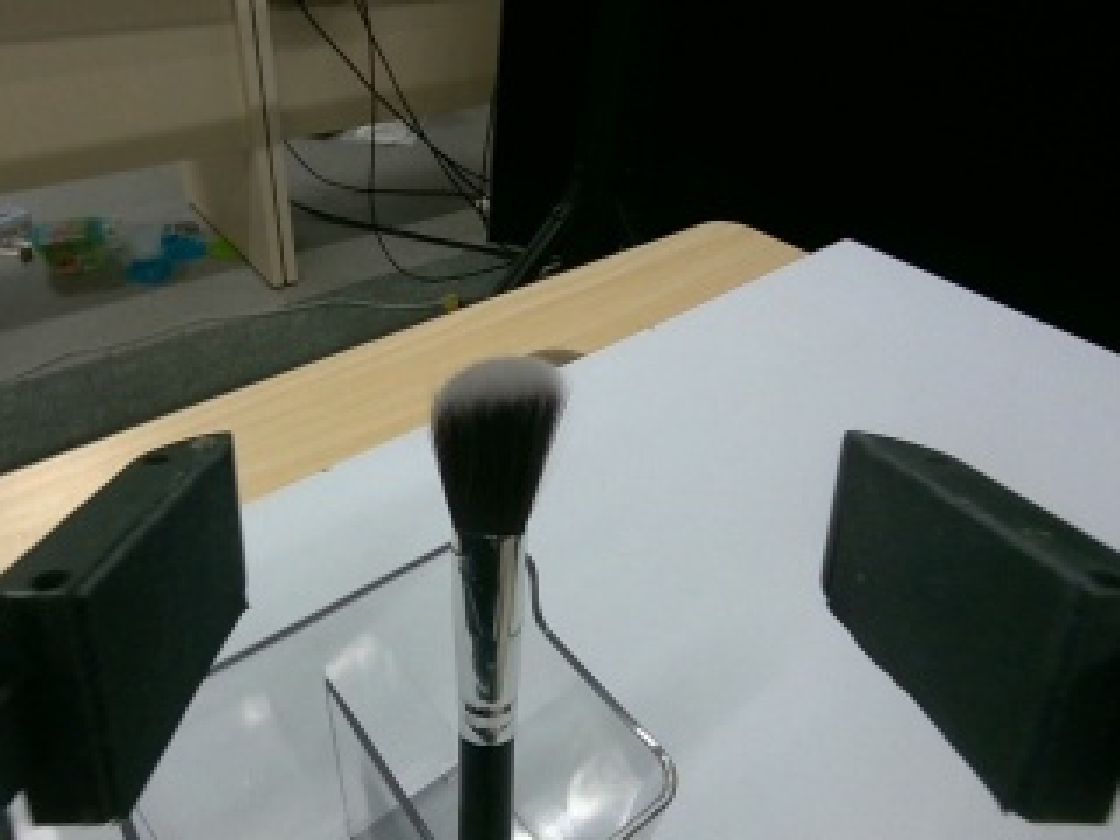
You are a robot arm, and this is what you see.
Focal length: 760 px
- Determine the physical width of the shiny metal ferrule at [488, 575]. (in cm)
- About 1.3 centimetres
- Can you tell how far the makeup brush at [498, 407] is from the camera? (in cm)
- About 14.0 centimetres
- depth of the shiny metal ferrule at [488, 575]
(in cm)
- About 14.9 centimetres
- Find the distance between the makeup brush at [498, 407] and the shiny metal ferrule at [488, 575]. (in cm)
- About 3.4 centimetres
